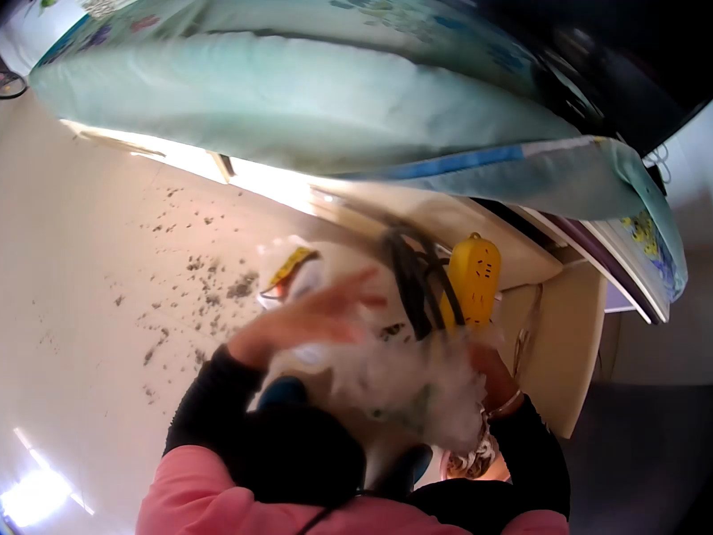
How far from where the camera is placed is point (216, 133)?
259 millimetres

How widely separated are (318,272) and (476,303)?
24.9cm

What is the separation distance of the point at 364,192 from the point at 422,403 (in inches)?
11.59

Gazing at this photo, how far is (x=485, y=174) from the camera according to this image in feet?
0.668

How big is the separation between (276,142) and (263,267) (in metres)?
0.222

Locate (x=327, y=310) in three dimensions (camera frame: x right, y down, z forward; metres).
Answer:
(-0.030, 0.044, 0.279)

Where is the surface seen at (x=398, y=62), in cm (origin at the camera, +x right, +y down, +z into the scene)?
(3.4, -15.5, 16.3)

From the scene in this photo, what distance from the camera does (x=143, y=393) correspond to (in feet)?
1.475

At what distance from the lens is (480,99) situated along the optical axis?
0.173 metres

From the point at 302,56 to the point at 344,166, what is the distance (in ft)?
0.393

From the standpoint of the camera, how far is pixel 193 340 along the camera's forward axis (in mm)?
509

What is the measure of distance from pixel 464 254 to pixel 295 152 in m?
0.210

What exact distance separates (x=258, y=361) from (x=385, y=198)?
0.908ft

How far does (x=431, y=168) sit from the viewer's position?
0.210m

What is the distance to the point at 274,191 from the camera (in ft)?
1.717

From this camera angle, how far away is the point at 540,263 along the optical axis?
378mm

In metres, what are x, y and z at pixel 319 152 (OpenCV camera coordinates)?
(-0.036, -0.115, 0.255)

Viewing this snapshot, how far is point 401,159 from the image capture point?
0.249m
